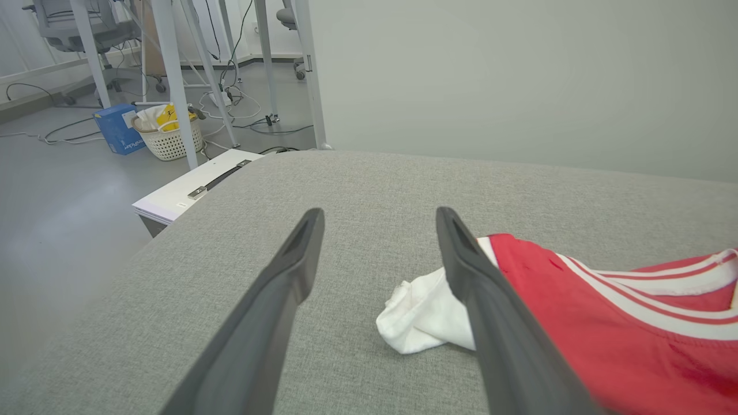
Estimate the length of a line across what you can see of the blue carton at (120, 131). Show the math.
Actual size ≈ 22.1 cm
Endpoints: (112, 106), (128, 153)
Size in the image = √((128 - 112)² + (153 - 106)²) = 50 px
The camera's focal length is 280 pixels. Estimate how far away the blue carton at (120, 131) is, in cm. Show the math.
Depth = focal length · actual size / size in the image = 280 · 22.1 / 50 = 123.8 cm
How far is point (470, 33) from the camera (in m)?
0.507
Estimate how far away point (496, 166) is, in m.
0.385
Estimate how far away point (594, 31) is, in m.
0.457
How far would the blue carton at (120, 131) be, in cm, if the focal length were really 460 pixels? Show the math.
Depth = focal length · actual size / size in the image = 460 · 22.1 / 50 = 203.3 cm
